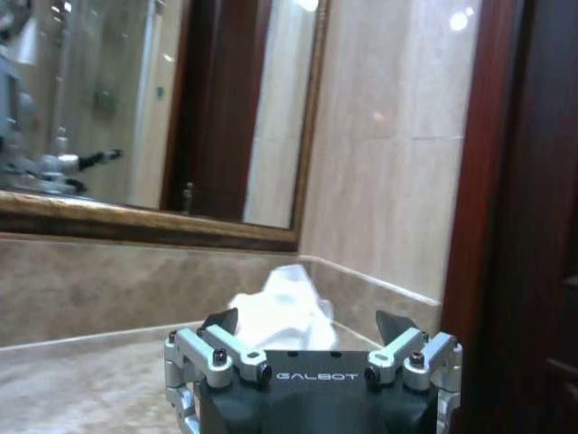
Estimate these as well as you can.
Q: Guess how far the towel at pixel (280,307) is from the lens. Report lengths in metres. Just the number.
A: 0.499
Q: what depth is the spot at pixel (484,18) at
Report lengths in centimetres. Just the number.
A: 63.6
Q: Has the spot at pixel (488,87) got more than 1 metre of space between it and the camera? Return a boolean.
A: false
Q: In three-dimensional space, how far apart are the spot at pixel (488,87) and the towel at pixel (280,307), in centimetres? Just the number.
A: 55.0
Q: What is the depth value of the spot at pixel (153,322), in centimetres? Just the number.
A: 56.0
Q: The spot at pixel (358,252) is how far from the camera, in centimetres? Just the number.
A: 80.5
